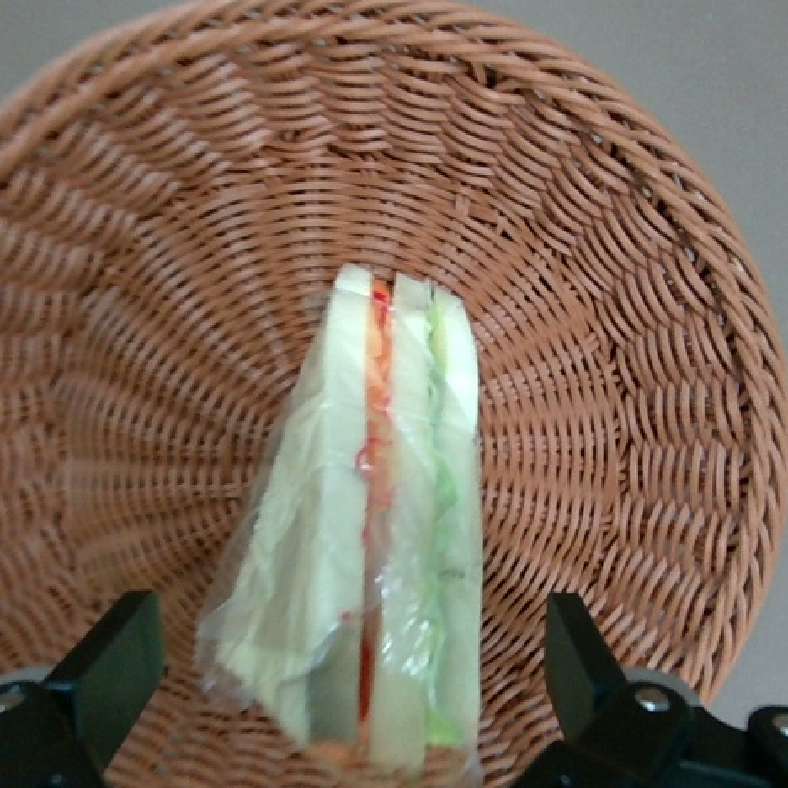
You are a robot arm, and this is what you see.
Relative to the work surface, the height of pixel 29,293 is 2.7 cm.
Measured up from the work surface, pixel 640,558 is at 2.2 cm.
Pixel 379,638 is 11.2 cm above the work surface.
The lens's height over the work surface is 25.8 cm.
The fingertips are 9.8 cm off the work surface.
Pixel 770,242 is 0.0 cm above the work surface.
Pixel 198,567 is 1.5 cm above the work surface.
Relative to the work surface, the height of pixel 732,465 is 4.5 cm.
